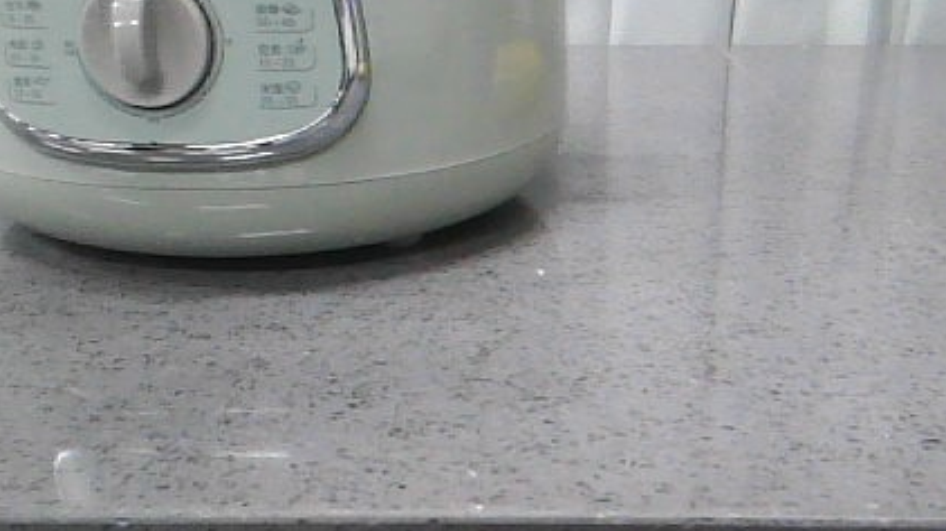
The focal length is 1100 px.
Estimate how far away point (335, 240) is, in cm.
37.0
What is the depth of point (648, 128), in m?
0.852
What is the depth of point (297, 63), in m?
0.333
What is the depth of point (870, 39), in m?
0.844
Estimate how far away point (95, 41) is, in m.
0.328
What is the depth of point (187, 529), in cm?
25.1
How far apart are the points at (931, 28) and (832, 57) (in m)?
0.073
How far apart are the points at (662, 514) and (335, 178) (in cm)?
16.6
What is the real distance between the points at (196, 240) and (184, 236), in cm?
0.4
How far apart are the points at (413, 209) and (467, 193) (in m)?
0.022
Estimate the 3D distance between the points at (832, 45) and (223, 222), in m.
0.629
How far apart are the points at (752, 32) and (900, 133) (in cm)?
14.6
